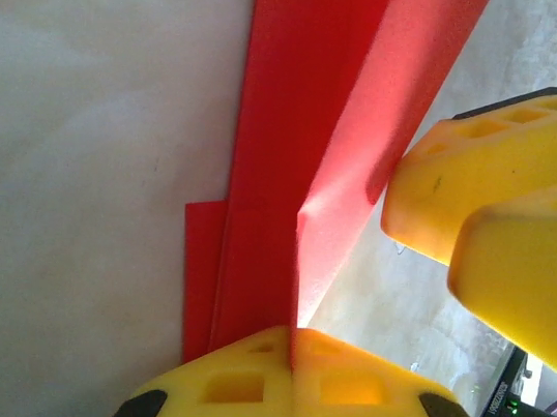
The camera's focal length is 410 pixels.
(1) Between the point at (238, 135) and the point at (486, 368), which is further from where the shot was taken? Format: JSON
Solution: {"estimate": "point at (486, 368)"}
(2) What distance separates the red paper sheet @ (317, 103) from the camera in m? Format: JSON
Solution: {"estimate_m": 0.073}
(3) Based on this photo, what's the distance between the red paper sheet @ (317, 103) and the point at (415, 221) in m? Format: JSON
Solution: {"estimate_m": 0.035}
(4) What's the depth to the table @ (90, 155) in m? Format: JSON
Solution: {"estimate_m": 0.062}
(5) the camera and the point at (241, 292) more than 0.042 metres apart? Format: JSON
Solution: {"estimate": true}
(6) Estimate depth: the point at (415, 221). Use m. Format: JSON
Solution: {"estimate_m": 0.088}
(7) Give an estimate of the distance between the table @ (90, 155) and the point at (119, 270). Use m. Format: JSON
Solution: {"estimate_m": 0.020}
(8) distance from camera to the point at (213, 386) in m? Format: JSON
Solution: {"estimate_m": 0.070}
